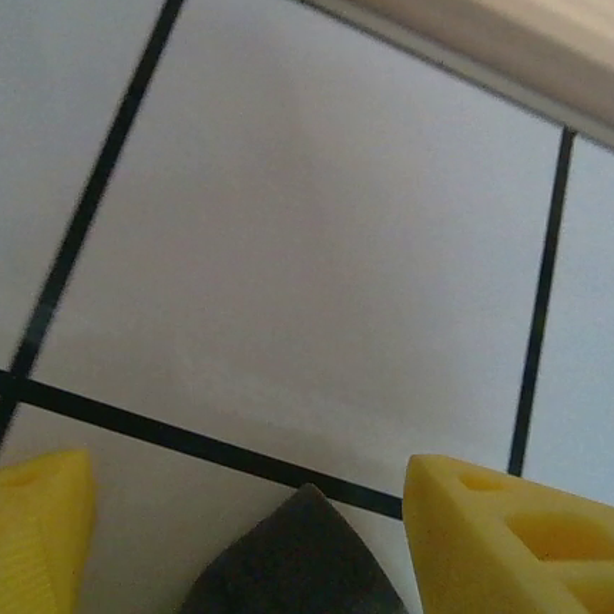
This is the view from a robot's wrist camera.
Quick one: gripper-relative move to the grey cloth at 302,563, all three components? right 1 cm / down 1 cm / back 1 cm
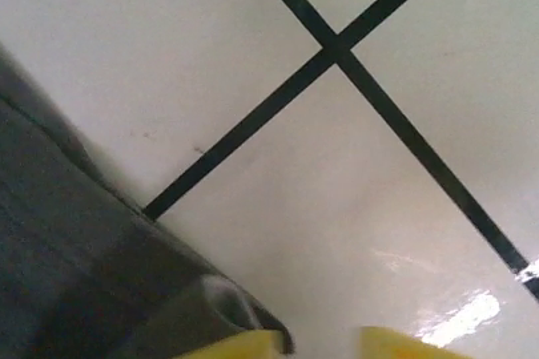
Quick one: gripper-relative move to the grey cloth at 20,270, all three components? left 6 cm / up 0 cm / forward 2 cm
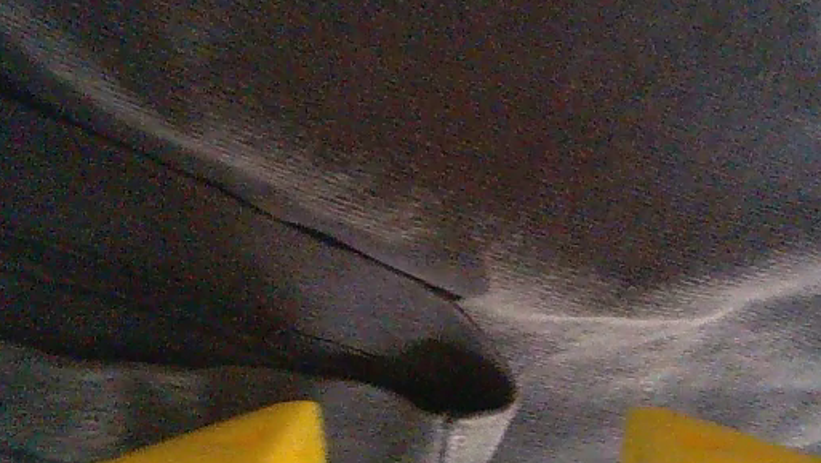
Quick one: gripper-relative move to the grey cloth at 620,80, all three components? right 2 cm / up 5 cm / forward 3 cm
